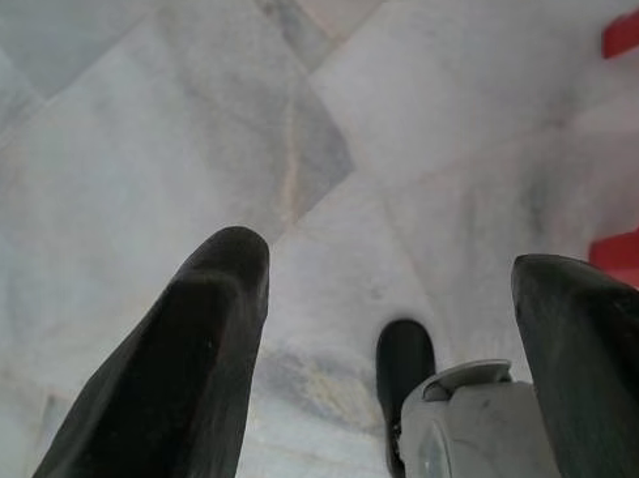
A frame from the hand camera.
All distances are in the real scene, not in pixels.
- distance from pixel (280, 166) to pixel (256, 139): 4.6 cm
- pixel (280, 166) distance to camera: 67.1 cm
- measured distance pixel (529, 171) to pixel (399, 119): 17.6 cm
